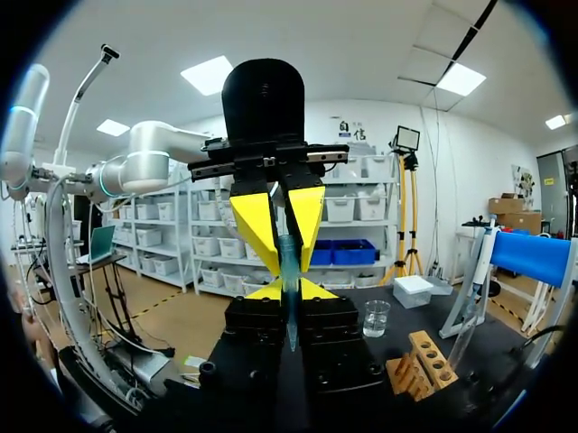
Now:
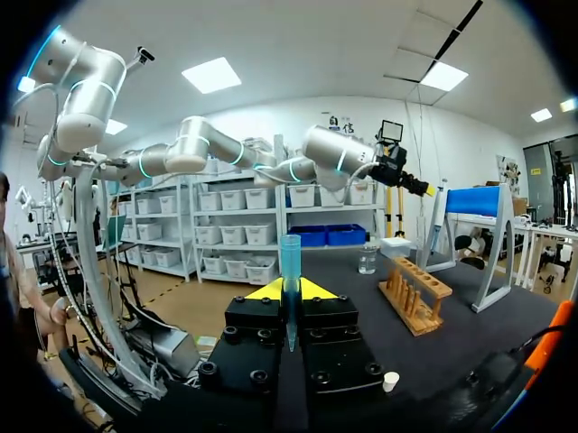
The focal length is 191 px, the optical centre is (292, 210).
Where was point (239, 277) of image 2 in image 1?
[237, 292]
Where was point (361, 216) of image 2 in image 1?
[371, 232]
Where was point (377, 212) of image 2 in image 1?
[388, 228]
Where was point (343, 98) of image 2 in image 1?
[354, 102]
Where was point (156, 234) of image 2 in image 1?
[155, 240]
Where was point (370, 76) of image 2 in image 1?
[383, 78]
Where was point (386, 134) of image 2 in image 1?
[402, 142]
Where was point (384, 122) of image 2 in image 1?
[399, 128]
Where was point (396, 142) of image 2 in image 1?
[412, 150]
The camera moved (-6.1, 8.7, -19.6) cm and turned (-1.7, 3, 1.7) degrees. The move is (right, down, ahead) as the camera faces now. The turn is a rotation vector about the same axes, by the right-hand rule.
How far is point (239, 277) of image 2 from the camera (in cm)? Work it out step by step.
In image 1: (237, 292)
Lens distortion: too large to triangulate
Estimated depth ≈ 215.2 cm
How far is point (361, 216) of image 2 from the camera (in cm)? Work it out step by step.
In image 1: (371, 232)
Lens distortion: small
With the camera's turn undone = (371, 232) rotated by (1.7, -3, -1.7) degrees = (360, 224)
Parallax in y = 224 − 216 = 8 px, too small to triangulate
Estimated depth ≈ 250.3 cm
